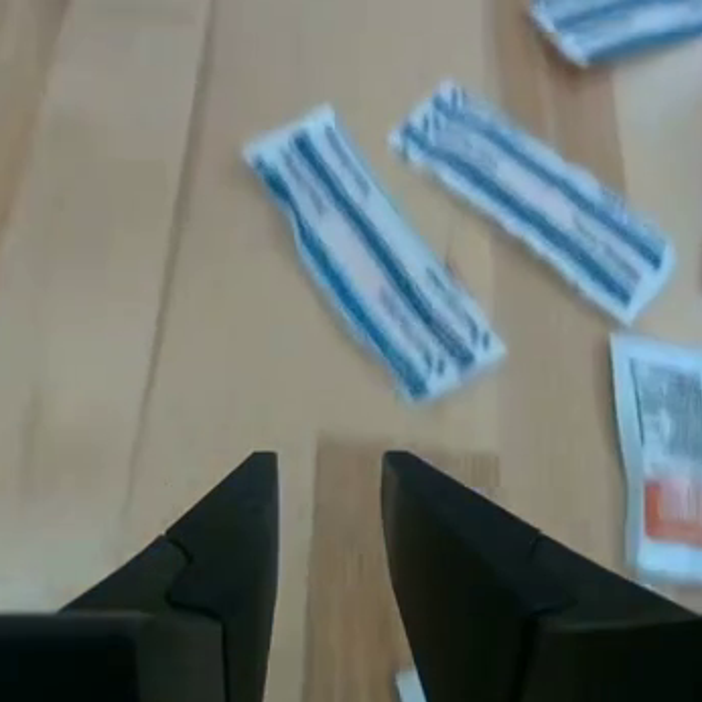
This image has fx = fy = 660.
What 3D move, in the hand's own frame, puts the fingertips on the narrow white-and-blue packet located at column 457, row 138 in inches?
The narrow white-and-blue packet located at column 457, row 138 is 1.8 inches right, 2.1 inches up and 4.7 inches forward.

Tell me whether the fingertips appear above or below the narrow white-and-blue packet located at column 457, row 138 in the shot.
In the shot, the fingertips are below the narrow white-and-blue packet located at column 457, row 138.

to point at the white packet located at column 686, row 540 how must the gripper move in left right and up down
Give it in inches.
It needs 3.7 inches right and 1.6 inches down.

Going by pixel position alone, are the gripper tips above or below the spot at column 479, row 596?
In the photo, the gripper tips are above the spot at column 479, row 596.

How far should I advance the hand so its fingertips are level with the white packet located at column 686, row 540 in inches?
Looks like 1.7 inches.

